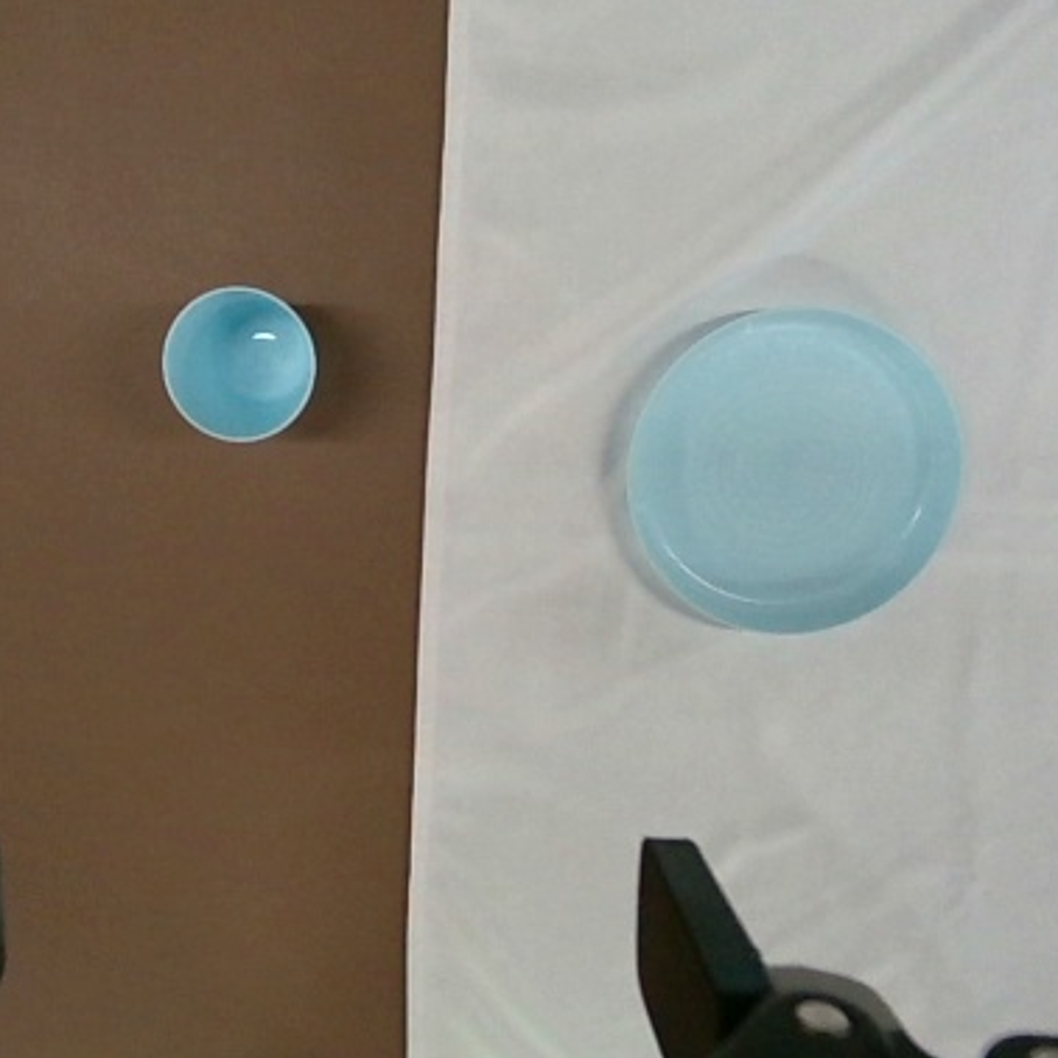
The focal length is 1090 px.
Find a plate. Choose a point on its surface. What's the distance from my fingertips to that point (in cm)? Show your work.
Where the fingertips would meet: at (318, 900), depth: about 16.4 cm
Plate: at (799, 443), depth: about 61.0 cm
Ahead = object depth - fingertip depth = 61.0 - 16.4 = 44.6 cm
Right of the fingertips: about 24.3 cm
Down from the fingertips: about -8.9 cm
Distance = sqrt(ahead^2 + right^2 + down^2) = sqrt(44.6^2 + 24.3^2 + (-8.9)^2) = 51.6 cm
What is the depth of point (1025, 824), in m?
0.645
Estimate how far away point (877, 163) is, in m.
0.586
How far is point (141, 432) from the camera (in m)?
0.625
